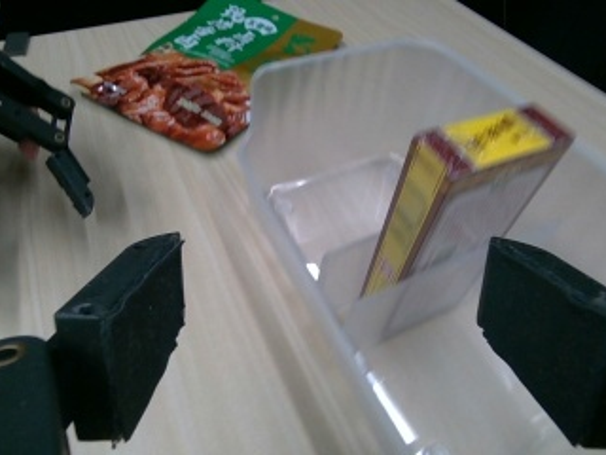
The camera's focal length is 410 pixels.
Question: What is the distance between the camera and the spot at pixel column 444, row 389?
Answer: About 0.217 m.

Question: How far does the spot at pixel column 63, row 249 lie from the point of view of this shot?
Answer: About 0.258 m.

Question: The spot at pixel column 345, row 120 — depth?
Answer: About 0.289 m.

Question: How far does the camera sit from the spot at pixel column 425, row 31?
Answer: About 0.480 m.

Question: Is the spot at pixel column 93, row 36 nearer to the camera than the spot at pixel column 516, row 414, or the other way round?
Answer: The spot at pixel column 516, row 414.

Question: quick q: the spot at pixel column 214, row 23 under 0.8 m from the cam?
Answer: Yep.

